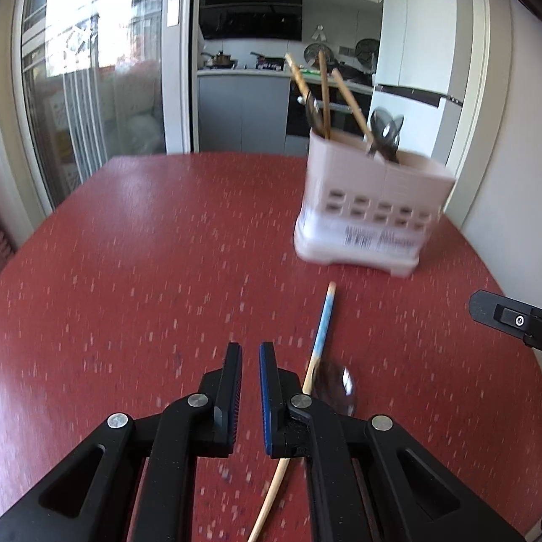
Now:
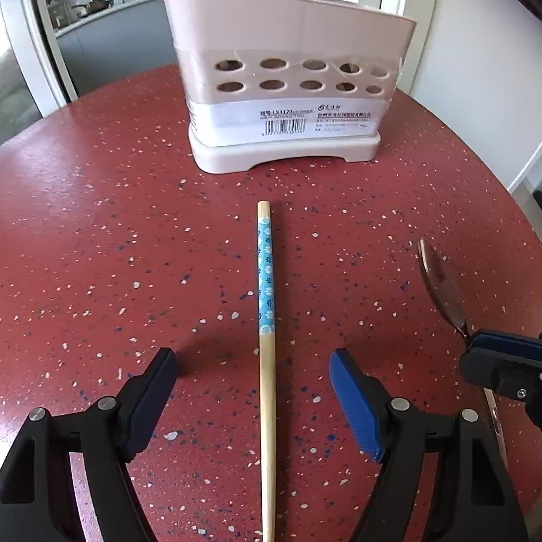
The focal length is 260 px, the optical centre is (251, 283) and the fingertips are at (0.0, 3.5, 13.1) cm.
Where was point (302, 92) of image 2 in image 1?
[373, 222]
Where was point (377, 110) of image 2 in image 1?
[419, 241]
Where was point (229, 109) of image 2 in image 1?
[328, 221]
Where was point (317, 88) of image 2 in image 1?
[383, 221]
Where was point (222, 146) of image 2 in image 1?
[316, 244]
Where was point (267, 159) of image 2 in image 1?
[341, 260]
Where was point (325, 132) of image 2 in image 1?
[382, 250]
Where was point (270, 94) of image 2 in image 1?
[354, 220]
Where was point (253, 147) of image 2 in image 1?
[335, 249]
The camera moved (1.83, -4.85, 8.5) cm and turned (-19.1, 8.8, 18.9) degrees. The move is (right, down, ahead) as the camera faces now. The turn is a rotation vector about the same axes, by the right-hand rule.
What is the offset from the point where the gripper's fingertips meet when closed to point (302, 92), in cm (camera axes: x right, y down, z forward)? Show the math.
Same point in image 1: (373, 222)
Lens distortion: too large to triangulate
Estimated depth ≈ 12.7 cm
Right of the camera ≈ 3.2 cm
Down from the camera ≈ -11.9 cm
From the fingertips = (right, down, depth) − fingertips = (3.2, -11.9, 12.7) − (0.0, 3.5, 13.1) = (3.2, -15.4, -0.4) cm
Between the fingers? no
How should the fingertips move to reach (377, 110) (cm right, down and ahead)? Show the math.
Same point in image 1: (419, 241)
Lens distortion: noticeable, but triangulation still works here
With the camera's turn undone = (419, 241) rotated by (19.1, -8.8, -18.9) degrees = (350, 100)
Shift in x = 350 − 377 = -27 px
Pixels from centre = 350 − 251 = 99 px
Depth = (focal length × move right − pixels from centre × move ahead) ÷ shift = (260 × 1.83 − 99 × 8.5) ÷ (-27) = (475.8 − 841.5) ÷ (-27) = -365.7 ÷ (-27) = 13.5 cm
Right of the camera ≈ 8.7 cm
Down from the camera ≈ -12.0 cm
From the fingertips = (right, down, depth) − fingertips = (8.7, -12.0, 13.5) − (0.0, 3.5, 13.1) = (8.7, -15.5, 0.4) cm
Between the fingers? no
